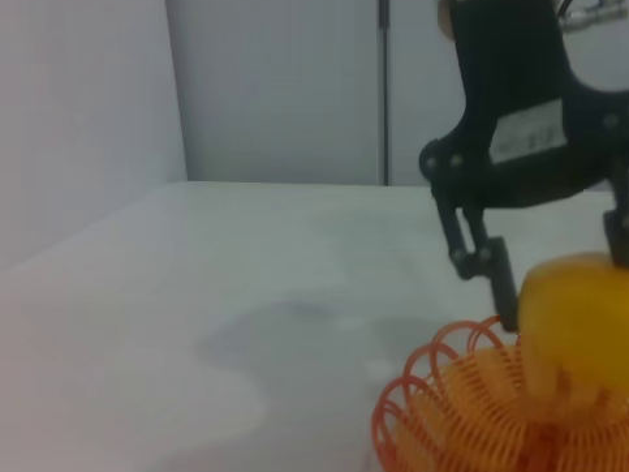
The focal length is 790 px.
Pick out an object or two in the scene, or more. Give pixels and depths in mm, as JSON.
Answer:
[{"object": "basket", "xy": [511, 462], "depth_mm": 361}]

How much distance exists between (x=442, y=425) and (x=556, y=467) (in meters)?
0.05

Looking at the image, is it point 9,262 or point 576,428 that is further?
point 9,262

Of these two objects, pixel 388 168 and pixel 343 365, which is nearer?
pixel 343 365

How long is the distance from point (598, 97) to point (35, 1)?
0.52m

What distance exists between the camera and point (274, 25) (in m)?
0.87

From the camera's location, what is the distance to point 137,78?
84.1cm

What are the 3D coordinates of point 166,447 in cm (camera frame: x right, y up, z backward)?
(-7.4, -10.6, -40.6)

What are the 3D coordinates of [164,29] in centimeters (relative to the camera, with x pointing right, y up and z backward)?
(-16.6, 23.0, -88.8)

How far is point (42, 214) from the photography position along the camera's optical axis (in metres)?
0.71

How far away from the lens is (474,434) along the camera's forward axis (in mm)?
376

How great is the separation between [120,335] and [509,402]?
10.50 inches

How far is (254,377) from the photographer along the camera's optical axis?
47.2 cm

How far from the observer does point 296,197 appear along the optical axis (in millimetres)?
840

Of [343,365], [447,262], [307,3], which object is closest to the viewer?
[343,365]

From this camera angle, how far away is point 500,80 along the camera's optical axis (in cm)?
33.6

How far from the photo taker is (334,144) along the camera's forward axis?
899 mm

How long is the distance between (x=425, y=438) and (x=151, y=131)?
1.964 feet
